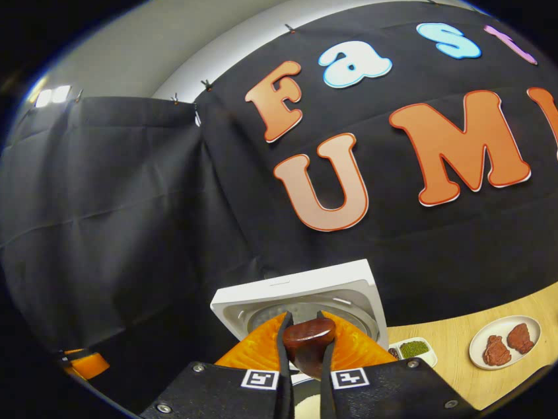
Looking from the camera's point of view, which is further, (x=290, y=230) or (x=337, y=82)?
(x=290, y=230)

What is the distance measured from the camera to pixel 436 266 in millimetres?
483

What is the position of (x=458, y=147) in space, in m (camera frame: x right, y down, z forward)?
(0.462, -0.197, 0.385)

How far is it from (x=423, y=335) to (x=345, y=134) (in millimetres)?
704

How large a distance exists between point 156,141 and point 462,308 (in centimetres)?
137.6

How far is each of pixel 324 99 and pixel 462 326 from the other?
0.88 metres

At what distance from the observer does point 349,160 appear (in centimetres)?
59.1

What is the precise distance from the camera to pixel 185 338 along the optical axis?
0.53 meters

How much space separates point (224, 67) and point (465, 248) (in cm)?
135.1

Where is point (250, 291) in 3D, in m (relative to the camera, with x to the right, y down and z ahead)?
(-0.037, 0.114, 0.243)

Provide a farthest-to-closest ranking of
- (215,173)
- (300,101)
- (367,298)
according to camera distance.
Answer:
(215,173), (300,101), (367,298)

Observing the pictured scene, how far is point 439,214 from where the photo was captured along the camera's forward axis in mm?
461

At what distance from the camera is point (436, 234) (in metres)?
0.47

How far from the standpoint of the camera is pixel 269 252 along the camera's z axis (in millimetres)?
881

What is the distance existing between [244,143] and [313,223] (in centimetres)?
48.3

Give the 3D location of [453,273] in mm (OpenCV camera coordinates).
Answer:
(518, 216, 449)

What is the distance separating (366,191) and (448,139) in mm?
304

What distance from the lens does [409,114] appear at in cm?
44.7

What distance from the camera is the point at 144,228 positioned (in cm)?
59.0

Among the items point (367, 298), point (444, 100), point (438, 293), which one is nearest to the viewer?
point (367, 298)

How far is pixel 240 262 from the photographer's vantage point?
2.789 feet

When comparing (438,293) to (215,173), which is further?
(215,173)

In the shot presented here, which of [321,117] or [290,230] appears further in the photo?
[290,230]
